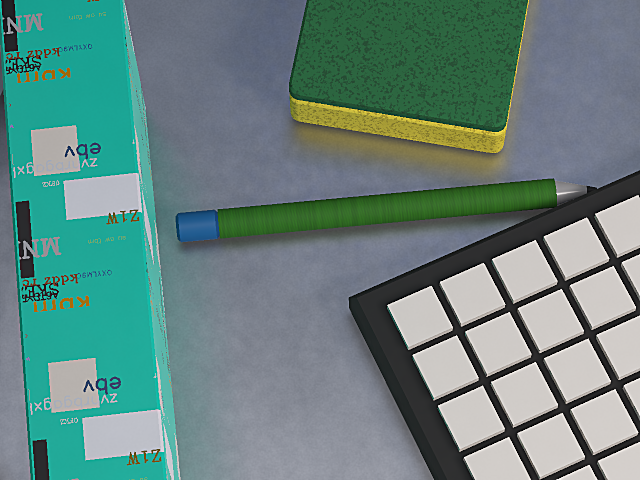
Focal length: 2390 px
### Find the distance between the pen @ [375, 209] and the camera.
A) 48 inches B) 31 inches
B)

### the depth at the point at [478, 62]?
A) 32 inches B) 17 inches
A)

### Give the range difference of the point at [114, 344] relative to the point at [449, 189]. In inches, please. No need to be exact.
-4 inches

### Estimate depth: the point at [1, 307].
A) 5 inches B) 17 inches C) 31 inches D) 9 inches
C)

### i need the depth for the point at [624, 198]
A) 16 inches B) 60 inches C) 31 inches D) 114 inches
C)

